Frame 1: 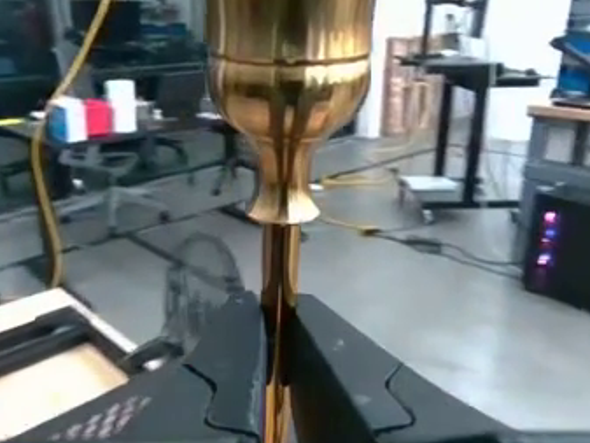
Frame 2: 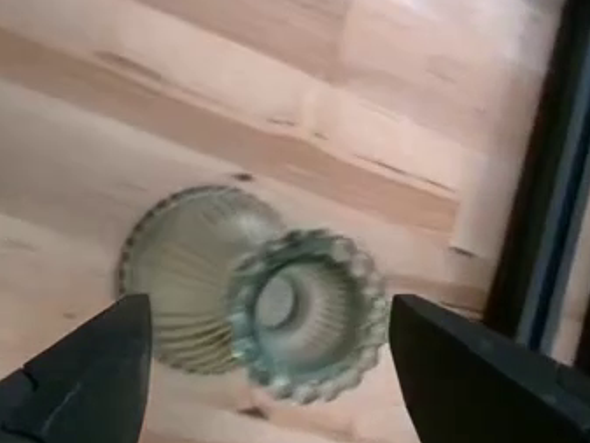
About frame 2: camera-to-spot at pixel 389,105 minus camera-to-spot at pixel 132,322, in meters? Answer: 0.15 meters
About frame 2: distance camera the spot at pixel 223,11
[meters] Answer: 0.21 meters
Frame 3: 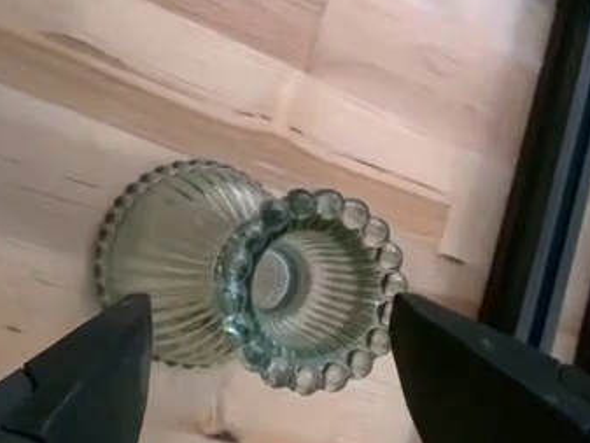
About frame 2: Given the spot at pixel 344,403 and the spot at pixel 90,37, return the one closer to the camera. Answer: the spot at pixel 90,37
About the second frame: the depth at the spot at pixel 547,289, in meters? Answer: 0.25 meters
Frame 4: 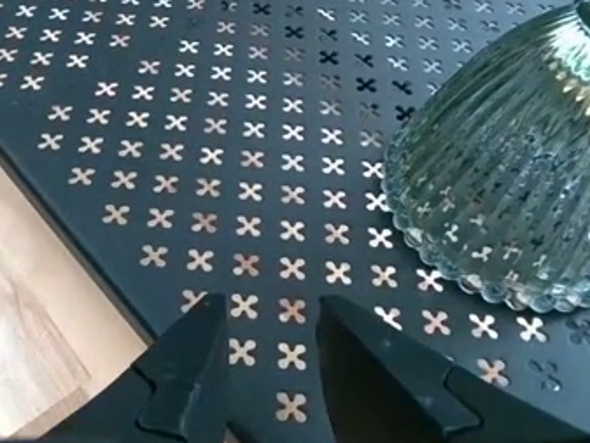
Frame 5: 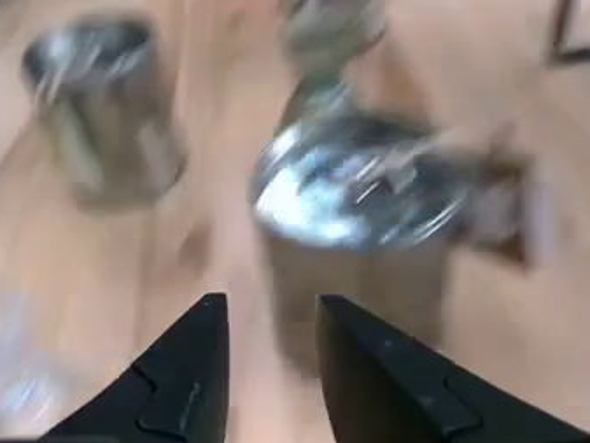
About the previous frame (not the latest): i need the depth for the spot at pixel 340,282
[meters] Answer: 0.14 meters
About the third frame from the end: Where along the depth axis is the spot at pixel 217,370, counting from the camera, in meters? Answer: 0.19 meters
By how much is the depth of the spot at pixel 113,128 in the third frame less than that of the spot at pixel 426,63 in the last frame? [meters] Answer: 0.25 meters
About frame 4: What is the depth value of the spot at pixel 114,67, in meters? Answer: 0.17 meters
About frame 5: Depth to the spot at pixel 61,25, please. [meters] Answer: 0.55 meters
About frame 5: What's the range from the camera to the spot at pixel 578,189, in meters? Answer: 0.33 meters
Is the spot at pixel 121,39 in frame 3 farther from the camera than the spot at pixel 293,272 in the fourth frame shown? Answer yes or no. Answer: yes
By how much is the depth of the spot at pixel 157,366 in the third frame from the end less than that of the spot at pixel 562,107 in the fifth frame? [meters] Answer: 0.19 meters
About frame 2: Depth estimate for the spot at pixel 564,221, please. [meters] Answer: 0.25 meters
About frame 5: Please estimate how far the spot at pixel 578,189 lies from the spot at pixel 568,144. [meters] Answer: 0.04 meters
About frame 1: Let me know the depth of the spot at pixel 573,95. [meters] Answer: 3.08 meters
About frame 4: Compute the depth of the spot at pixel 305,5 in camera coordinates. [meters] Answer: 0.20 meters
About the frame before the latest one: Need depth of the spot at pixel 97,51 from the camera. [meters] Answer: 0.18 meters
